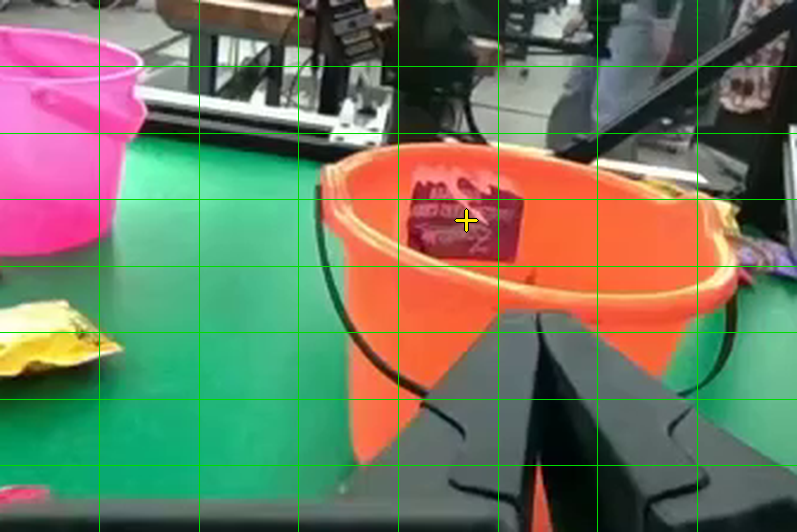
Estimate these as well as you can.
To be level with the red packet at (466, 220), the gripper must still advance 27 cm.
